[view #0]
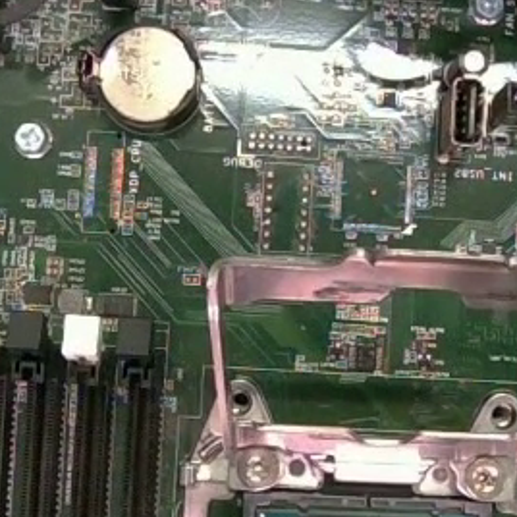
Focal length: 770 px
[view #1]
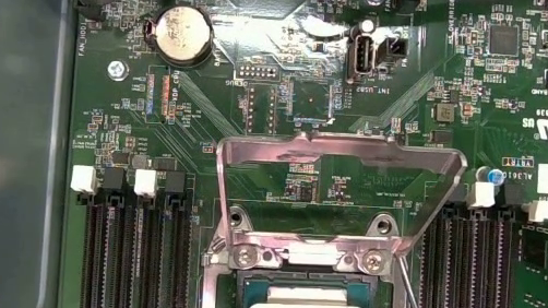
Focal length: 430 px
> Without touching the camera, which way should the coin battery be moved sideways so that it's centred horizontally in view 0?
Right.
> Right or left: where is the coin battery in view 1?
Left.
